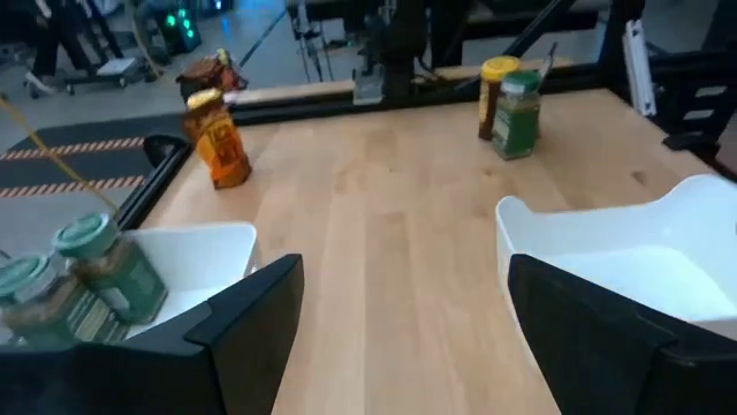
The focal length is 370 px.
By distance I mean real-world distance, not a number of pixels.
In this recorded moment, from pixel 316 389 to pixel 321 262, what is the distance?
5.43 inches

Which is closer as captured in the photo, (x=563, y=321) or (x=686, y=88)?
(x=563, y=321)

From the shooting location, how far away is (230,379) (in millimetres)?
64

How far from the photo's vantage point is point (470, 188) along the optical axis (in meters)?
0.469

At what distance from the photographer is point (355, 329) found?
33.2cm

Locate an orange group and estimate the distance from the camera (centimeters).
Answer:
[219, 137], 49.5 centimeters

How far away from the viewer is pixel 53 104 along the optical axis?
3675 mm

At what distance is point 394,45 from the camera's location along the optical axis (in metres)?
0.585

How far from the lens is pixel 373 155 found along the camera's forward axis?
1.823ft

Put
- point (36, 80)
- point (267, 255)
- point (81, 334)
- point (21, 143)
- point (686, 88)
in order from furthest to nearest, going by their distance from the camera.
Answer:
point (36, 80) → point (21, 143) → point (686, 88) → point (267, 255) → point (81, 334)

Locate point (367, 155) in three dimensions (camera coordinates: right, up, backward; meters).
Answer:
(-0.005, 0.084, -0.557)

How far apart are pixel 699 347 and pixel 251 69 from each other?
12.691 ft

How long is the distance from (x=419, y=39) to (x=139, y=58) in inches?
177.46

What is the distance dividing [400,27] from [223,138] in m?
0.313

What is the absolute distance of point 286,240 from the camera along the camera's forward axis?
1.423ft

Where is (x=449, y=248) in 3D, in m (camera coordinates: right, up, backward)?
(0.082, -0.039, -0.394)

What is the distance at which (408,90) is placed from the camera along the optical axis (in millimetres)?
655

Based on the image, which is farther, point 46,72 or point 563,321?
point 46,72
